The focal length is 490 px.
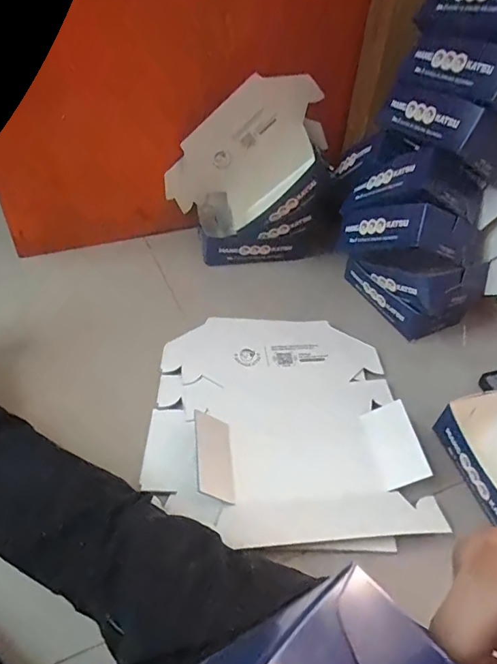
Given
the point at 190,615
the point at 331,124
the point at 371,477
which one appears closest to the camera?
the point at 190,615

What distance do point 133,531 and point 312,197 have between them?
0.601m

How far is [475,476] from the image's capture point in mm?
564

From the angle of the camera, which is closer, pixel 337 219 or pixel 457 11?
pixel 457 11

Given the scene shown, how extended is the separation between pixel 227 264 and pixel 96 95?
354 millimetres

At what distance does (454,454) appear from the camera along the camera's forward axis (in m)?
0.605

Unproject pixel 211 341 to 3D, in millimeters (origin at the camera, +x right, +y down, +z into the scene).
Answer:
(-56, 15, 733)

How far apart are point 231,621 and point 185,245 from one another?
68.3 cm

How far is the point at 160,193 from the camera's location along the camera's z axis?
0.920m

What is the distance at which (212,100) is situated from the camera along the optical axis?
0.880 meters

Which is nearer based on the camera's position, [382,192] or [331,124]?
[382,192]

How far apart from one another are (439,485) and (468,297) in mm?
298

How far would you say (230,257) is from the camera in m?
0.883

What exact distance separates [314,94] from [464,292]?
16.36 inches

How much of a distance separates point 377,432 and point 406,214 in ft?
1.011

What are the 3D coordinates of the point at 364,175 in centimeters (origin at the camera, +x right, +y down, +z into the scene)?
(18.5, -24.9, 78.2)

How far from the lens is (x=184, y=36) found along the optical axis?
31.73 inches

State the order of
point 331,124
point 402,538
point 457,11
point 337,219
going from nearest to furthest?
point 402,538 → point 457,11 → point 337,219 → point 331,124

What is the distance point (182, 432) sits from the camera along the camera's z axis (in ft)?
2.055

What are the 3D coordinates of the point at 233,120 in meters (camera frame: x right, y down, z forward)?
(-0.025, -0.357, 0.826)

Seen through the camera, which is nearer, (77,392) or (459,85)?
(459,85)

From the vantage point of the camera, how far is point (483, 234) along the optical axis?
717 mm

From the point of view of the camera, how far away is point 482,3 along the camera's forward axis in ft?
2.131
